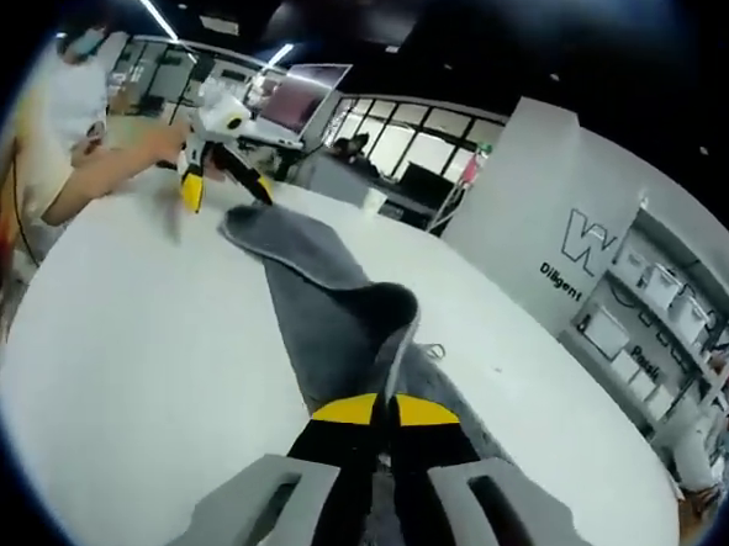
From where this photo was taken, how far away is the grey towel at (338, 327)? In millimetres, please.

Approximately 277 millimetres.

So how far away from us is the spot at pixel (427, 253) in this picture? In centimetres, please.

It's 82.8 centimetres away.

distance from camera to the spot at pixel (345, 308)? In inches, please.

That's 12.2 inches.

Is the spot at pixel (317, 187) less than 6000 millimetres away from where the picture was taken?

Yes.

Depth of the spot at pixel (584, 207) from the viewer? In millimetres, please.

Maybe 1805 millimetres.

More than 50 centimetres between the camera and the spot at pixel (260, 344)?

No.

